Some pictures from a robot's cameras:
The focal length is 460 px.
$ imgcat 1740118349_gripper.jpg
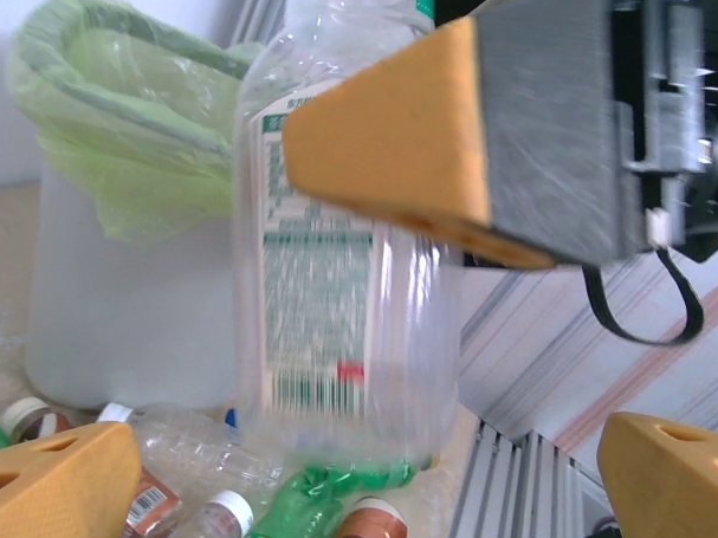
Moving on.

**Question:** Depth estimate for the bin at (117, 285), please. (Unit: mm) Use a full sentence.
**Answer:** Seen from the camera, the bin at (117, 285) lies at a depth of 323 millimeters.

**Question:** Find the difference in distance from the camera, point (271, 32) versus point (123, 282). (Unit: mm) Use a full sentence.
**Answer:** Point (271, 32) sits deeper in the scene than point (123, 282), by 397 millimeters.

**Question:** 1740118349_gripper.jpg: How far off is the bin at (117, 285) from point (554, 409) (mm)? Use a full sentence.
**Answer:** From point (554, 409) to the bin at (117, 285) it is 662 millimeters.

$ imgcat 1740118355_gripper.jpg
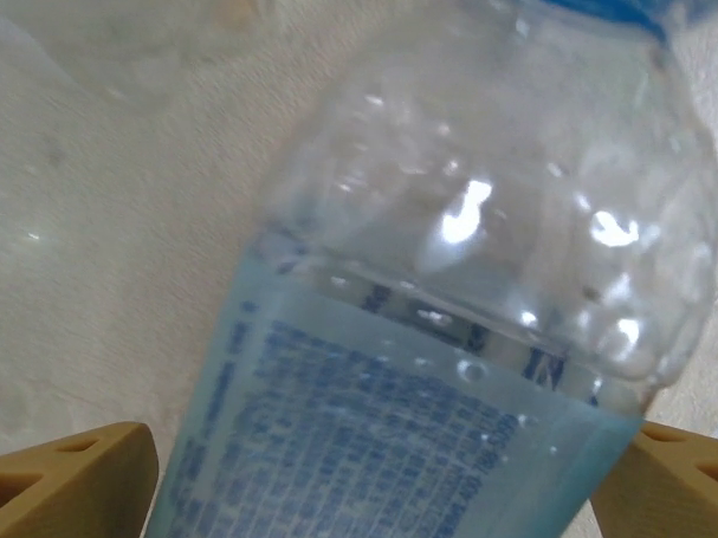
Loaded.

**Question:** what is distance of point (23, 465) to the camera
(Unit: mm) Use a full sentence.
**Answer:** Measured from the camera, point (23, 465) is 73 millimeters away.

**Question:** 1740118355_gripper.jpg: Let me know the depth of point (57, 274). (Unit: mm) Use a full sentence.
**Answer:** The depth of point (57, 274) is 111 millimeters.

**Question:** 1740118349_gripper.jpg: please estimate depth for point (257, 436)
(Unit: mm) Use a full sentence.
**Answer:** Point (257, 436) sits 114 millimeters from the camera.

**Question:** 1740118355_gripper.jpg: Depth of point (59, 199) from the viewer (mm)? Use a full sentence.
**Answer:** The distance from the camera to point (59, 199) is 105 millimeters.

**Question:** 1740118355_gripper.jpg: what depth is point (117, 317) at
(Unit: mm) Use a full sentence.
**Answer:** Point (117, 317) has a depth from the camera of 112 millimeters.

